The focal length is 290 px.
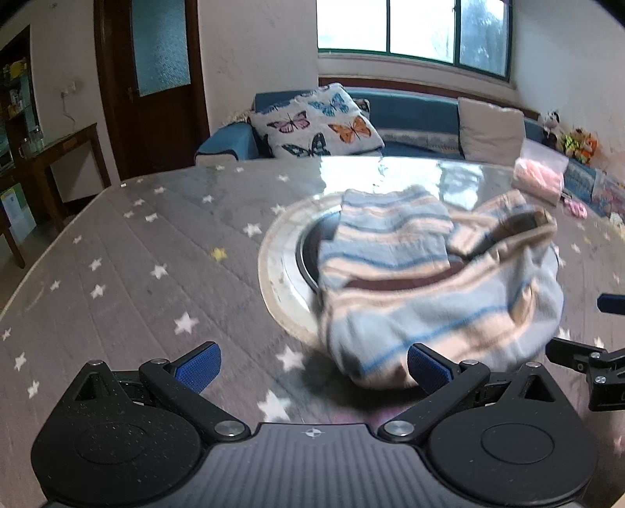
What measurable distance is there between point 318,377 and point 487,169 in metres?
0.65

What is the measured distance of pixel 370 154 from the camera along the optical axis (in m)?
1.50

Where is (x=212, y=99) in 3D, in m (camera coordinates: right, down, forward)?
(-0.702, -1.189, 1.632)

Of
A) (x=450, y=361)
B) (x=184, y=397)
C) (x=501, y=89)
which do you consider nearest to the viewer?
(x=184, y=397)

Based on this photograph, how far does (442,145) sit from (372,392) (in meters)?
2.02

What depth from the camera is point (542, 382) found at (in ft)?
0.23

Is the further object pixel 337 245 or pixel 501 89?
pixel 501 89

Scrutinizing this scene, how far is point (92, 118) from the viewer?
59.18 inches

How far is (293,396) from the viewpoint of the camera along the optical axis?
0.20 metres

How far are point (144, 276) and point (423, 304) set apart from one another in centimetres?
30.2

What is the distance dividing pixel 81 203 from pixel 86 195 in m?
0.10

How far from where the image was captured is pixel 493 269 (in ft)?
0.79

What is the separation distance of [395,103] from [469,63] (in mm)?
1423

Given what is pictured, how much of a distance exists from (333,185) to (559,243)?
1.318ft

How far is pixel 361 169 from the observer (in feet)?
1.75

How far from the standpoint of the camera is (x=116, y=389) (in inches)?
2.71

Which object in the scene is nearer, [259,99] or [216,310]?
[216,310]

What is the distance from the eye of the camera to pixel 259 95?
1597mm

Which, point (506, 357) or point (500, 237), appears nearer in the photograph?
point (506, 357)

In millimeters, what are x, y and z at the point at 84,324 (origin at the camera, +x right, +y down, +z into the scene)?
(-258, 55, 246)

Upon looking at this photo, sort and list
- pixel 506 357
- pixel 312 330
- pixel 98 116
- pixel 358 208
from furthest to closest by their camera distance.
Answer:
pixel 98 116
pixel 358 208
pixel 312 330
pixel 506 357

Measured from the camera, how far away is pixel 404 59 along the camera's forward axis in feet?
6.30

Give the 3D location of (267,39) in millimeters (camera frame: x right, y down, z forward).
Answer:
(-316, -1524, 1413)
